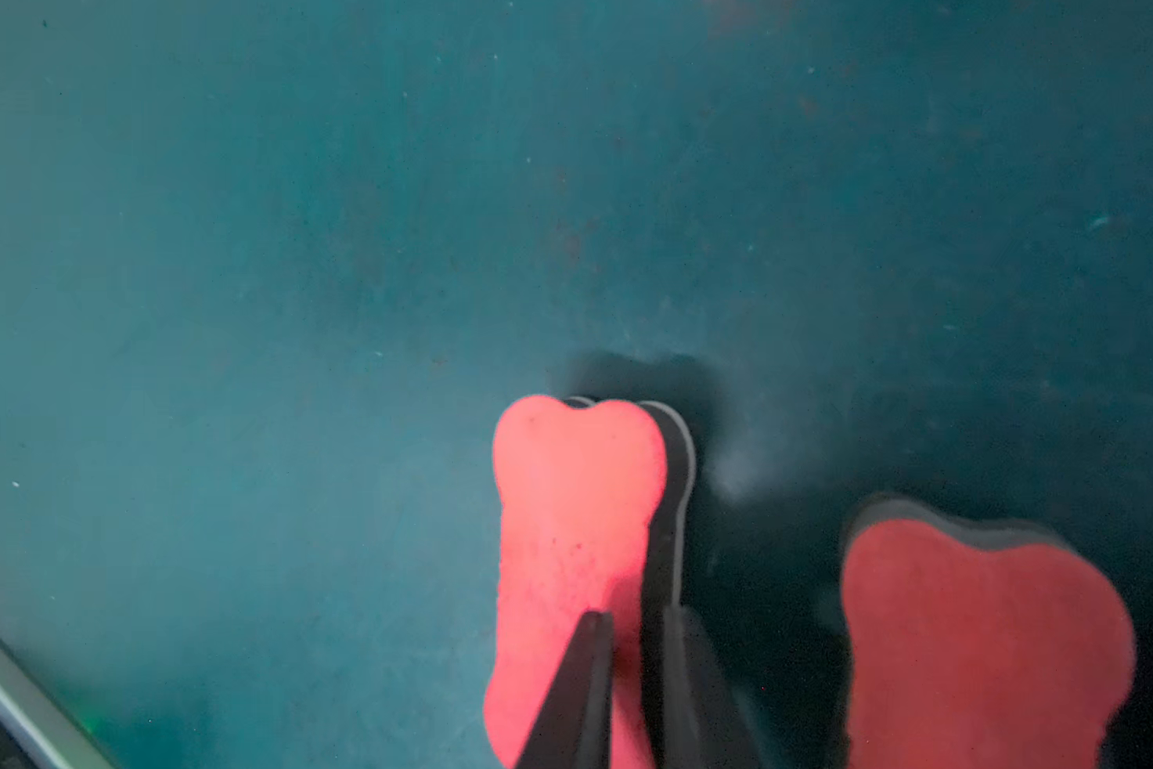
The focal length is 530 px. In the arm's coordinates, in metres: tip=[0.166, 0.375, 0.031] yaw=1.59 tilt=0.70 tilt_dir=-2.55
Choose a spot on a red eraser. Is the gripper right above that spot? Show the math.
Red eraser: at (571, 540)
Going straight down, the gripper lands at: (641, 657)
Offset right in the image ≈ -0.012 m
Offset up in the image ≈ 0.018 m
Image right, in the arm's axes = (cos(yaw), sin(yaw)) = (cos(1.59), sin(1.59)) = (-0.019, 1.000)
Image up, in the arm's axes = (-sin(yaw), cos(yaw)) = (-1.000, -0.019)
Move = offset right × image right + offset up × image up = -0.012 × (-0.019, 1.000) + 0.018 × (-1.000, -0.019) = (-0.018, -0.012) m
Target = tip + move = (0.166, 0.375) + (-0.018, -0.012) = (0.148, 0.363) m
Length of the move = √((-0.018)² + (-0.012)²) = 0.022 m
Lined up (within 0.02 m)? 0.022 ≥ 0.02, so no
